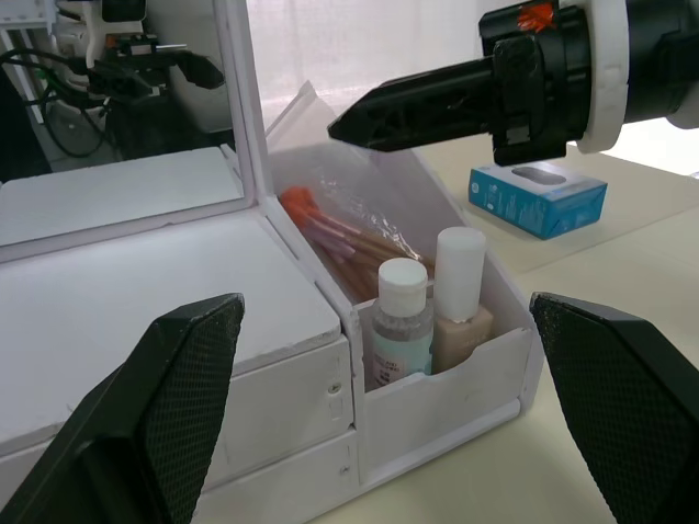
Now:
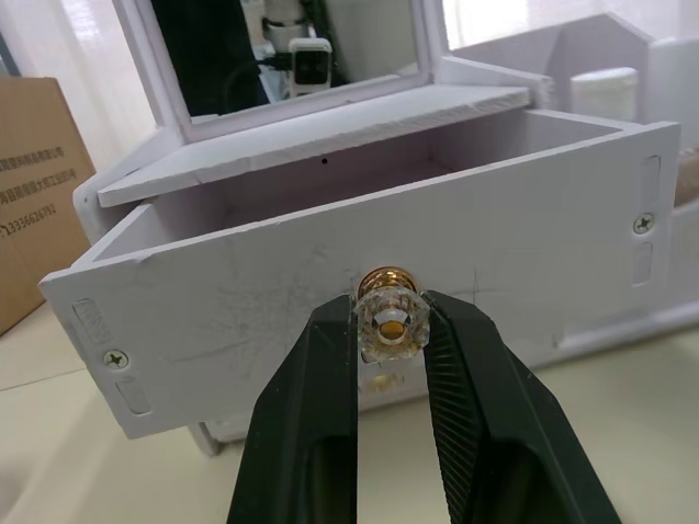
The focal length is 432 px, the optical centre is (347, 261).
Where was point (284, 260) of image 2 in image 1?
out of view
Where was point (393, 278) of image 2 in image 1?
out of view
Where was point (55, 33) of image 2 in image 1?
out of view
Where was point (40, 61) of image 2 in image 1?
out of view
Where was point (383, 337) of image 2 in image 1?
out of view
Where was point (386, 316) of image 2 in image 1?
out of view
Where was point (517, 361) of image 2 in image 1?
on the gripper
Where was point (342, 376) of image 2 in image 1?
on the gripper
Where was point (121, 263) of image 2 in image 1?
out of view
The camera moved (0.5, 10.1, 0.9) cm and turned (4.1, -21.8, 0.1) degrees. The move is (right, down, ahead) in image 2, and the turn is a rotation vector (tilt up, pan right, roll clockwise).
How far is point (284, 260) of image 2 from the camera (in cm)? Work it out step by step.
Match in image 1: out of view, so can't triangulate
Depth by eye ≈ 9.8 cm
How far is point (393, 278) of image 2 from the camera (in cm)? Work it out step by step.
Match in image 1: out of view, so can't triangulate
Depth by eye ≈ 9.7 cm
